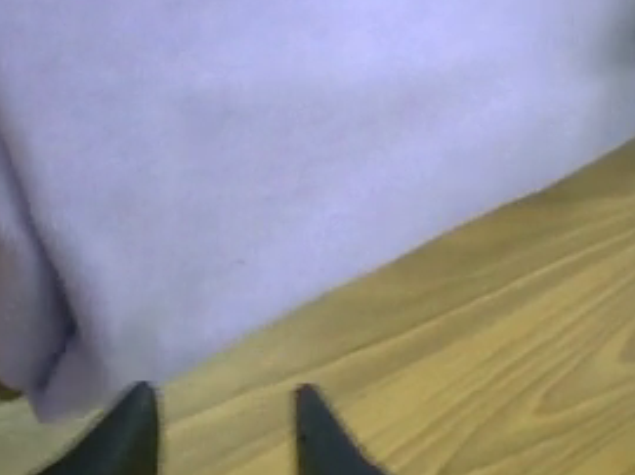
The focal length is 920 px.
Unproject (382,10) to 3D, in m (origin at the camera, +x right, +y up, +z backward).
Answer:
(0.013, 0.045, -0.188)

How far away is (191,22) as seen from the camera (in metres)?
0.158

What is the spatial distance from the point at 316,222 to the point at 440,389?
0.280 feet

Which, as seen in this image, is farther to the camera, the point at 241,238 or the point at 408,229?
the point at 408,229

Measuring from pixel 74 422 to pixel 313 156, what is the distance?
71 millimetres

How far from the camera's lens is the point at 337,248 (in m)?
0.194

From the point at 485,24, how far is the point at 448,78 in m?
0.018

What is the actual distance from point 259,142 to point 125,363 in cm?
4.7

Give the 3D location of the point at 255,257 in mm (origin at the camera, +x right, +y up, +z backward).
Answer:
(-12, -4, -178)

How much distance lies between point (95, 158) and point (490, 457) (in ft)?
0.549

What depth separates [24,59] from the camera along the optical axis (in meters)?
0.141

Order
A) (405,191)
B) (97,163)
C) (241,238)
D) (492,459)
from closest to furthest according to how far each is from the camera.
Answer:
1. (97,163)
2. (241,238)
3. (405,191)
4. (492,459)

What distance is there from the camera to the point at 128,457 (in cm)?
10.9

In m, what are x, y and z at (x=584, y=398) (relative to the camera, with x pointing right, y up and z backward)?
(0.086, -0.052, -0.299)

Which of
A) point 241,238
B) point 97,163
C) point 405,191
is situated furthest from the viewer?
point 405,191

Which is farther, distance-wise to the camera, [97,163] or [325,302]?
[325,302]

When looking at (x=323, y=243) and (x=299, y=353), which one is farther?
(x=299, y=353)

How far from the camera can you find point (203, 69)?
6.35 inches

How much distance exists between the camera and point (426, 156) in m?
0.206

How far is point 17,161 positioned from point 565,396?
20.4cm

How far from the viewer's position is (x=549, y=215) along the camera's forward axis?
275mm

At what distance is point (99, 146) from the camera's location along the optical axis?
151 millimetres

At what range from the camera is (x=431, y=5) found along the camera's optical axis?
198 millimetres
